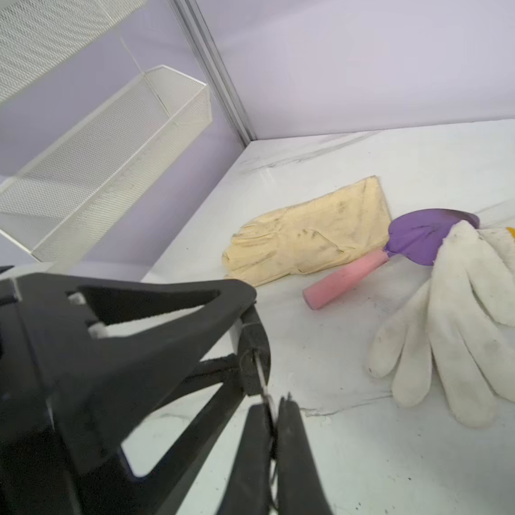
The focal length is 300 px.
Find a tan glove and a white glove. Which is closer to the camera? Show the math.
Tan glove: pixel (305, 238), depth ≈ 42.4 cm
White glove: pixel (440, 322), depth ≈ 26.9 cm
Comparison: 26.9 < 42.4
Closer: white glove
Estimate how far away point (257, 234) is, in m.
0.467
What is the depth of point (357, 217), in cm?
41.3
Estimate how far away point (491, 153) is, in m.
0.392
